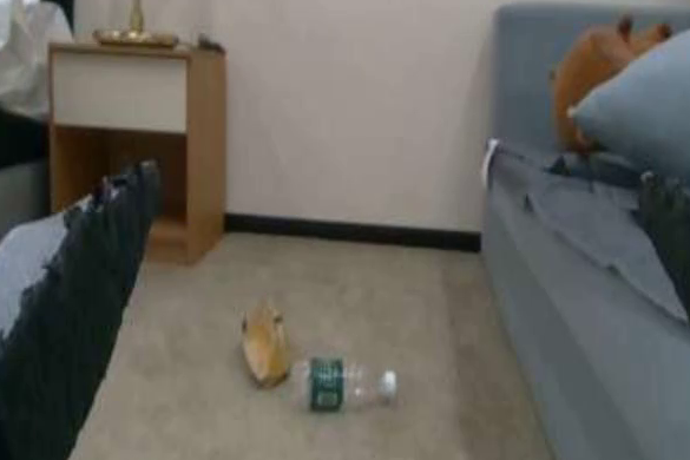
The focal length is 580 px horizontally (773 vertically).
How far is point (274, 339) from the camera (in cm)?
108.1
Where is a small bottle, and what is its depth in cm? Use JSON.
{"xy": [329, 382], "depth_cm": 96.4}
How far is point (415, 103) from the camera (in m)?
1.798
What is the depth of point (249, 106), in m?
1.847
